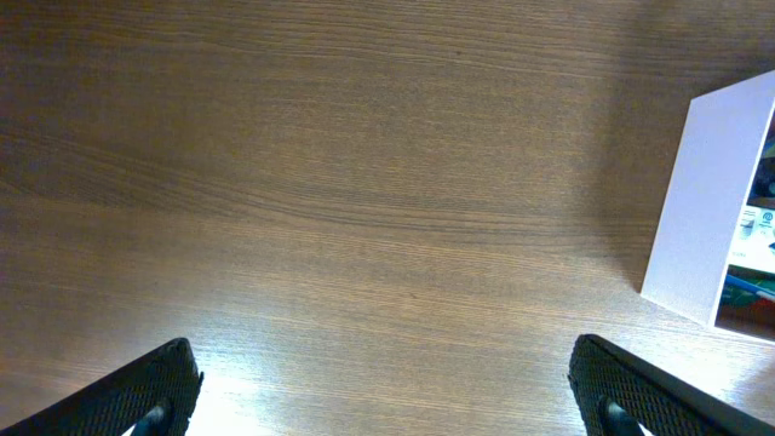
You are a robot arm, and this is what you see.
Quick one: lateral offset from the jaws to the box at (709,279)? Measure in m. right: 0.240 m
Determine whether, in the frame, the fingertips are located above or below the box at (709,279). below
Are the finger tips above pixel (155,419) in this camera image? yes
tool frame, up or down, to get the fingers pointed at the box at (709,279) down
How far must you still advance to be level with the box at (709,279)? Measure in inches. 6.8 in
